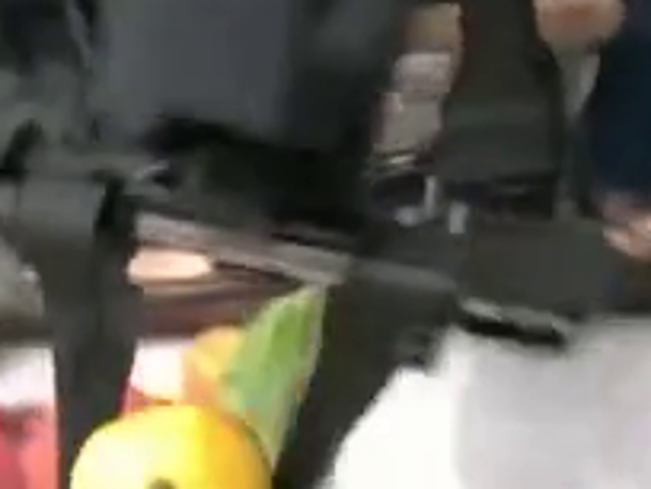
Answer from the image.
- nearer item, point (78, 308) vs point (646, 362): Point (78, 308)
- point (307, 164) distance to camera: 10.3 inches
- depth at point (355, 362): 10.0 inches
